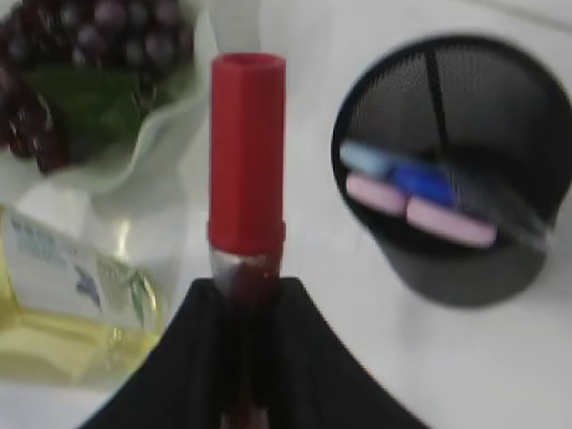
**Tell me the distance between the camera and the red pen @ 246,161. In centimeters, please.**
9.7 cm

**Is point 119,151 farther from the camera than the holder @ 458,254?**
yes

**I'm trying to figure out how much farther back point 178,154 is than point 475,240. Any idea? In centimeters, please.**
17.8 cm

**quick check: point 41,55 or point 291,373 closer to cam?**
point 291,373

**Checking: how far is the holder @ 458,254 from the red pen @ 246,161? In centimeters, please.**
12.9 cm

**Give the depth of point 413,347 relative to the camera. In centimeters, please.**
30.0 cm

